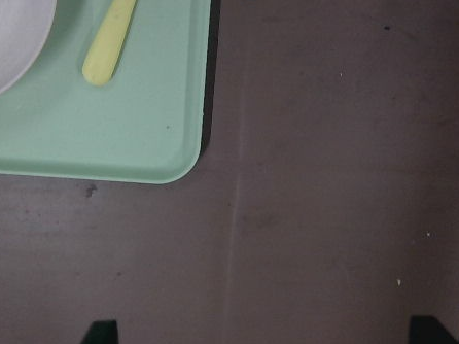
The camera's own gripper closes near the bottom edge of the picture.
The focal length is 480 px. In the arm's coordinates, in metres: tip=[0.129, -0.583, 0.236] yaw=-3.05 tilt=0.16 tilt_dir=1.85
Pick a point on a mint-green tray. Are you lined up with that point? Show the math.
Mint-green tray: at (133, 130)
Going straight down, the gripper lands at: (233, 155)
Gap right in the image ≈ -0.078 m
Gap up in the image ≈ 0.023 m
Image right, in the arm's axes = (cos(yaw), sin(yaw)) = (cos(-3.05), sin(-3.05)) = (-0.996, -0.091)
Image up, in the arm's axes = (-sin(yaw), cos(yaw)) = (0.091, -0.996)
Move = gap right * image right + gap up * image up = -0.078 * (-0.996, -0.091) + 0.023 * (0.091, -0.996) = (0.080, -0.016) m
Target = tip + move = (0.129, -0.583) + (0.080, -0.016) = (0.209, -0.599) m
Distance to move = sqrt(0.080^2 + (-0.016)^2) = 0.082 m
Lined up (within 0.02 m)? 0.082 >= 0.02, so no
